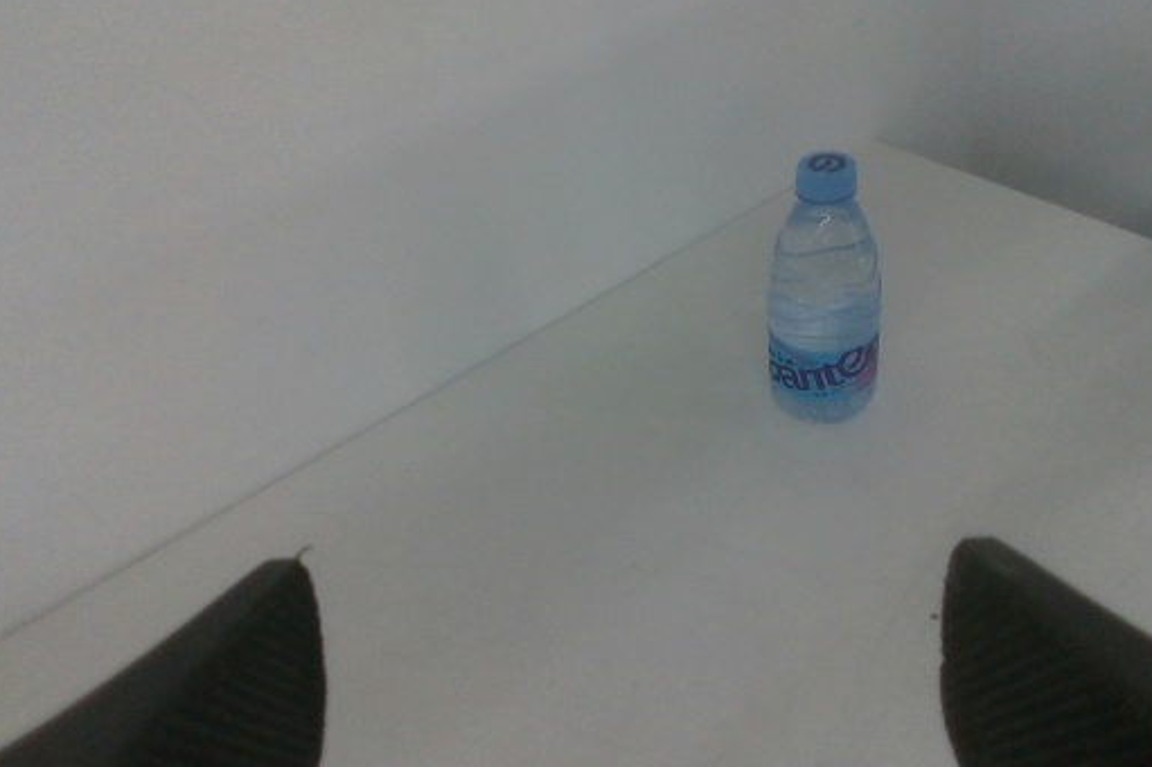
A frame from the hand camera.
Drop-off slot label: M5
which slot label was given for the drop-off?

Slot M5

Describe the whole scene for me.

A plastic water bottle with a blue cap and a blue label with purple lettering stands upright on a plain white surface, right of centre. Pale walls or panels rise behind the surface, and two dark, ridged gripper fingers come in from the bottom corners. The rest of the surface is clear apart from a few tiny specks.

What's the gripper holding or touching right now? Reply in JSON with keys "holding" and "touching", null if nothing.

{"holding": null, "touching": null}

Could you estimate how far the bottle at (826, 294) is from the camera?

About 55.2 centimetres from the camera.

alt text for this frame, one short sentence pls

A small clear water bottle with a blue cap stands on a white surface beyond two dark gripper fingers.

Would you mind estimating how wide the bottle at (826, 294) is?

Approximately 6.0 centimetres.

